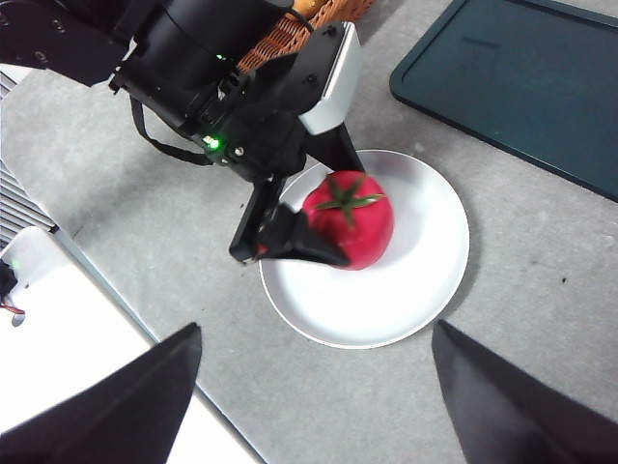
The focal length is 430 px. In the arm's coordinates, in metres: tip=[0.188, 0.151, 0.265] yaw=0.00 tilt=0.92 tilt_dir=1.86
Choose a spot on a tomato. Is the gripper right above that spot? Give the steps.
Tomato: at (349, 210)
Where the gripper would land: (426, 418)
Gap right in the image ≈ -0.033 m
Gap up in the image ≈ 0.138 m
Image right, in the arm's axes = (cos(yaw), sin(yaw)) = (cos(0.00), sin(0.00)) = (1.000, 0.000)
Image up, in the arm's axes = (-sin(yaw), cos(yaw)) = (0.000, 1.000)
Move = gap right × image right + gap up × image up = -0.033 × (1.000, 0.000) + 0.138 × (0.000, 1.000) = (-0.033, 0.138) m
Goal = tip + move = (0.188, 0.151) + (-0.033, 0.138) = (0.155, 0.289) m
Length of the move = √((-0.033)² + 0.138²) = 0.142 m
Lined up (within 0.02 m)? 0.142 ≥ 0.02, so no
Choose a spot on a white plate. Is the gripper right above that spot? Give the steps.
White plate: at (372, 306)
Where the gripper would land: (426, 418)
Gap right in the image ≈ -0.034 m
Gap up in the image ≈ 0.085 m
Image right, in the arm's axes = (cos(yaw), sin(yaw)) = (cos(0.00), sin(0.00)) = (1.000, 0.000)
Image up, in the arm's axes = (-sin(yaw), cos(yaw)) = (0.000, 1.000)
Move = gap right × image right + gap up × image up = -0.034 × (1.000, 0.000) + 0.085 × (0.000, 1.000) = (-0.034, 0.085) m
Goal = tip + move = (0.188, 0.151) + (-0.034, 0.085) = (0.154, 0.236) m
Length of the move = √((-0.034)² + 0.085²) = 0.092 m
Lined up (within 0.02 m)? 0.092 ≥ 0.02, so no
